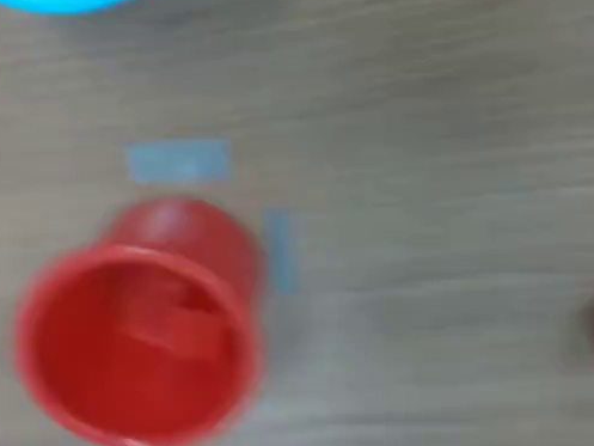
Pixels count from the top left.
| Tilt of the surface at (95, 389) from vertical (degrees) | 5 |
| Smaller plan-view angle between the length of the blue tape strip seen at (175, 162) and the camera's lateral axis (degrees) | 1 |
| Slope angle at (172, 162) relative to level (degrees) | 0 |
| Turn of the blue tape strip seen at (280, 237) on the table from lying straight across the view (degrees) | 85 |
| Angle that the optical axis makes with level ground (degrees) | 64 |
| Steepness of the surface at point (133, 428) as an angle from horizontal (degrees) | 85 |
